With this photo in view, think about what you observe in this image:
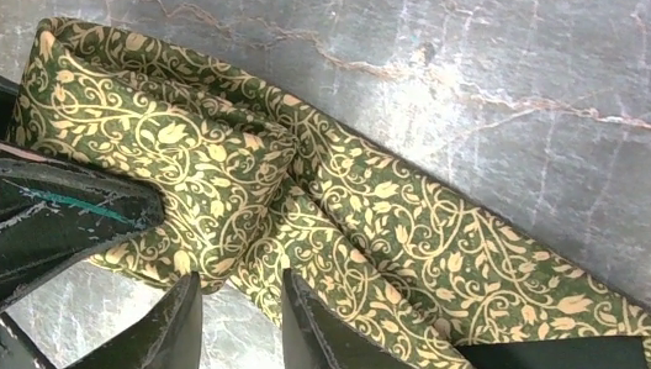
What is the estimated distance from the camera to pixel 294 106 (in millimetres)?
173

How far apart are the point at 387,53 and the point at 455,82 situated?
0.02 metres

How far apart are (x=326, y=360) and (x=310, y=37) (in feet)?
0.39

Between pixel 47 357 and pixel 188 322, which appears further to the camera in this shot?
pixel 47 357

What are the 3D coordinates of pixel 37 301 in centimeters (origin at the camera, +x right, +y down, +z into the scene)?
(-15.0, 6.0, 25.5)

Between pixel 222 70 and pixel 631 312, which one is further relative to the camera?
pixel 222 70

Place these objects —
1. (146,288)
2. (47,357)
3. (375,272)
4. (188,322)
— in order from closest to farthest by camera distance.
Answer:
(188,322), (375,272), (146,288), (47,357)

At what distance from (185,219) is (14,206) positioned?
4.8 cm

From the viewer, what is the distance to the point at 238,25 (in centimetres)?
18.9

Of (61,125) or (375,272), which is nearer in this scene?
(61,125)

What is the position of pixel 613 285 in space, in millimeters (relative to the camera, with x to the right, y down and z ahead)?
(73, 26, 147)

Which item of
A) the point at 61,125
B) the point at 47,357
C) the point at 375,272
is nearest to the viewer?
the point at 61,125

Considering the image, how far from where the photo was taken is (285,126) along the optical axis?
175 mm

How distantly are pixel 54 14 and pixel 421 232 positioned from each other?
18.6 cm

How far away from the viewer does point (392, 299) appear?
159 millimetres

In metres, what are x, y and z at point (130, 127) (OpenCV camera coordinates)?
(-0.051, -0.015, 0.135)

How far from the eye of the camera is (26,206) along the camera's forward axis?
0.13 meters

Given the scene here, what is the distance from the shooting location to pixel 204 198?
6.00 inches

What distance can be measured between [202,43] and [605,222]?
5.52 inches

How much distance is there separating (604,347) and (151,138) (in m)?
0.13

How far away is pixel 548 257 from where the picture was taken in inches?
5.83

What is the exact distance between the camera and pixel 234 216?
0.518 feet

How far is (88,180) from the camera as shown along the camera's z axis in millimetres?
138
